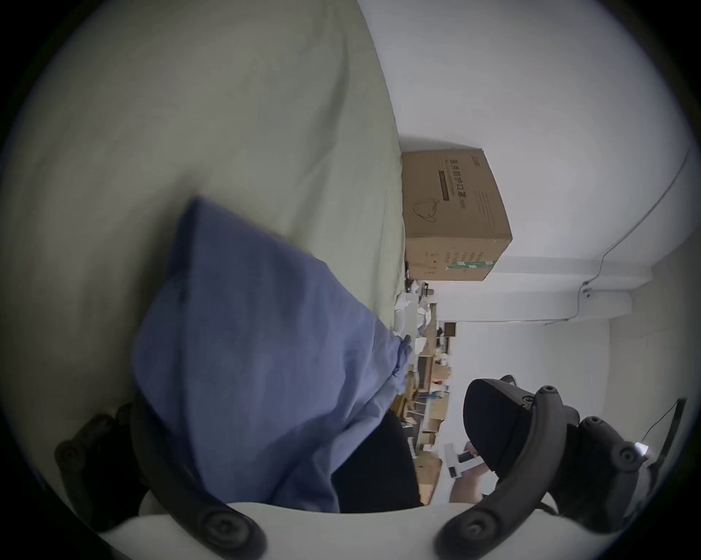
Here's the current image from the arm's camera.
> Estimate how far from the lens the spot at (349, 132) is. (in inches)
8.1
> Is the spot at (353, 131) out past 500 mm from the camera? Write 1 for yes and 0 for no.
0
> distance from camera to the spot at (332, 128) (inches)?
6.4
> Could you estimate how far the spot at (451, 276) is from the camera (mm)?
1151
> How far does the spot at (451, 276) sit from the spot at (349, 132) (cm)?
113.1
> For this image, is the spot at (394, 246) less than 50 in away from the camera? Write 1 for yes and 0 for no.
1
